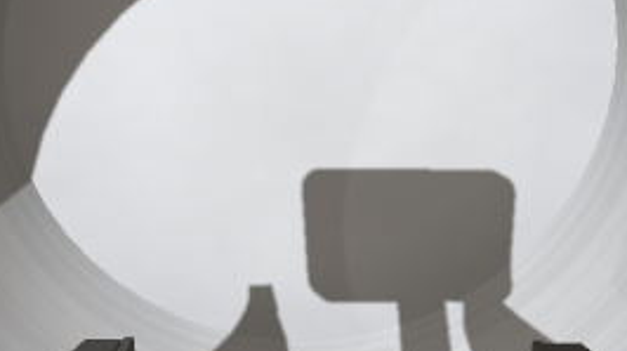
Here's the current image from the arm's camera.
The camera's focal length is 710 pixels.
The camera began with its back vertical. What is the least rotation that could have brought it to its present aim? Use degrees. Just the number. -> 61
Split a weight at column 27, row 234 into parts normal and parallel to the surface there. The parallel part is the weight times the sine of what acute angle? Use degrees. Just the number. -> 75
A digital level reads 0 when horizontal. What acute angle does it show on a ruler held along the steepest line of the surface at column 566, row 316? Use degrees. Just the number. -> 77
